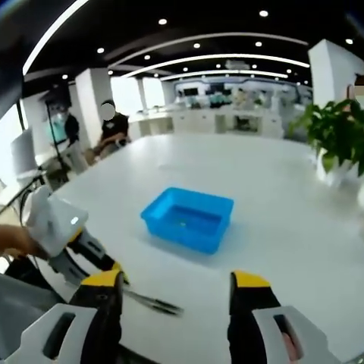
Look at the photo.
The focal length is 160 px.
- Does the tweezers at pixel column 151, row 304 appear deeper in the image than the container at pixel column 189, row 220? Answer yes or no.
= No.
- Estimate how far from the lens pixel column 148, row 95 is. Use cm.
= 488.4
- Checking: how far is the tweezers at pixel column 151, row 304 from the container at pixel column 189, row 220 (cm)?
= 20.7
- How far is pixel column 117, row 165 from me, looking through this camera (cm)?
= 75.0
- I'm wondering how far pixel column 148, row 95 is from pixel column 145, row 212. Use cm.
= 559.1
